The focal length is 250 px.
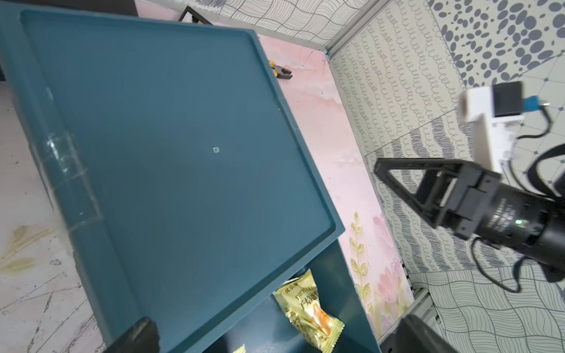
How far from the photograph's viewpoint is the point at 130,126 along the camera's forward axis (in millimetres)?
153

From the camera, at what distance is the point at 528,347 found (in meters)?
0.554

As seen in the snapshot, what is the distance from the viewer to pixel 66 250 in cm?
28.2

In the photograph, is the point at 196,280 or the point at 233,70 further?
the point at 233,70

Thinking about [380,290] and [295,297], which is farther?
[380,290]

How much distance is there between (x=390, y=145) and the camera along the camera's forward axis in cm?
74.5

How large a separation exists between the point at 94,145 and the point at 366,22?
0.813 m

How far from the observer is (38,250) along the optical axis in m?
0.268

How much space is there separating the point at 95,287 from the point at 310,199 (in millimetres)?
160

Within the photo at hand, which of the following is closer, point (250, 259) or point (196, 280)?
point (196, 280)

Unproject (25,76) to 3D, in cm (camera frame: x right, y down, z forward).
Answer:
(-12.9, -4.7, 12.7)

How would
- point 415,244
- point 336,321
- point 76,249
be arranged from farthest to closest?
point 415,244
point 336,321
point 76,249

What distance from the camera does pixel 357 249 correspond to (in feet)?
1.919

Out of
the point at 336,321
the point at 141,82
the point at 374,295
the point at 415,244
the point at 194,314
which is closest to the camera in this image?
the point at 194,314

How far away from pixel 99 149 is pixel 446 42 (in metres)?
0.742

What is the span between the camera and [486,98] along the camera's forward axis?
10.07 inches

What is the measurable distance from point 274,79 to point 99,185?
0.168 m

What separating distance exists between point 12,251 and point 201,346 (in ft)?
0.878

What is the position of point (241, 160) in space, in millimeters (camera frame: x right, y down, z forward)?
(-32, -11, 195)

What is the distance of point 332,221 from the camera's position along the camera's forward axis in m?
0.231

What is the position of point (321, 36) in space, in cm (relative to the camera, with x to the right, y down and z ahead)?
(11.8, -39.5, 79.0)

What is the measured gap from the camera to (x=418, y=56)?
0.666 meters

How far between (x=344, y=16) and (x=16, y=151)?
0.772 metres
